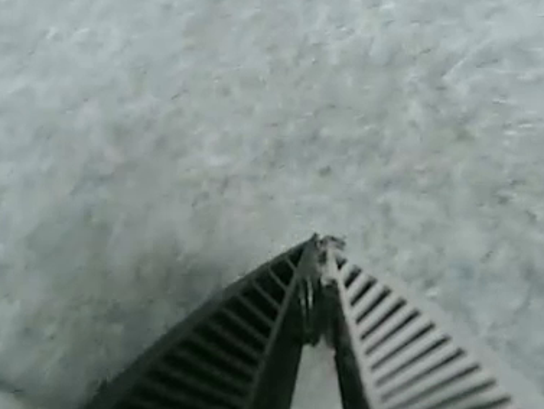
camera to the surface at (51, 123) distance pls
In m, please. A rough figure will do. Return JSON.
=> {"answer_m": 0.28}
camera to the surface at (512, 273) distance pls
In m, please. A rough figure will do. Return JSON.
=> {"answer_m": 0.19}
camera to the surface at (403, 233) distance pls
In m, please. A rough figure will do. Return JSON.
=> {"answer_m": 0.21}
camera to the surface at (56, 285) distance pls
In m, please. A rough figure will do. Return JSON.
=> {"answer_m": 0.24}
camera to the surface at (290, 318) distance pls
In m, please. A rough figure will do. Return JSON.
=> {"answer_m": 0.12}
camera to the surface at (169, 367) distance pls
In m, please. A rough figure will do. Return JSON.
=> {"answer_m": 0.10}
